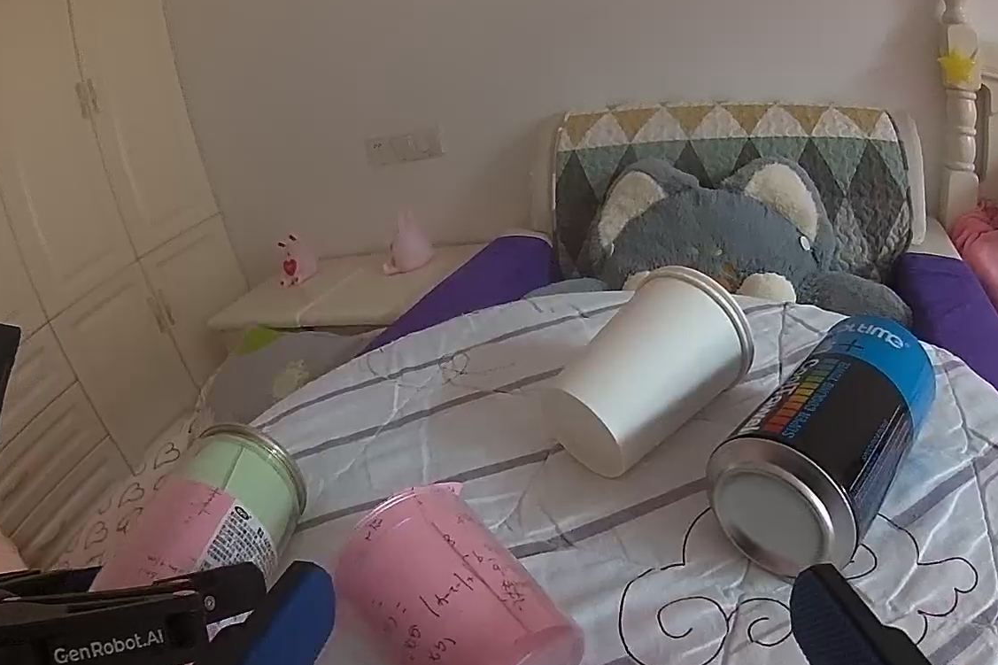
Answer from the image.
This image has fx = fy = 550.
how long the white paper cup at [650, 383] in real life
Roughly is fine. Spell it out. One hundred nine millimetres.
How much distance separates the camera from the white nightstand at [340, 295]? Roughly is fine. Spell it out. One thousand two hundred eighty-seven millimetres.
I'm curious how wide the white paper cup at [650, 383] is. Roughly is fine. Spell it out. Fifty-nine millimetres.
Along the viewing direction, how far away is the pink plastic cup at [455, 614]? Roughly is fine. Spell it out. One hundred forty-two millimetres.
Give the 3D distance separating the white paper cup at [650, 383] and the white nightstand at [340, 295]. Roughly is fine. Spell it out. One thousand two hundred forty millimetres.
